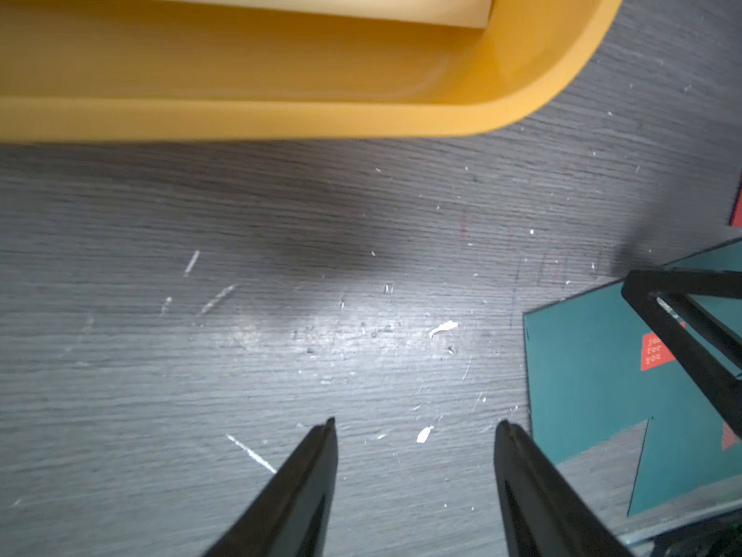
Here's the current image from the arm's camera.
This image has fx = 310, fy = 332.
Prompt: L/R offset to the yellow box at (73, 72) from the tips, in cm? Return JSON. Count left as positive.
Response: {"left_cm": 10.2}

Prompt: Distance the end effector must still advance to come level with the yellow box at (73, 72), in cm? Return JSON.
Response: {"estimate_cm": 4.8}

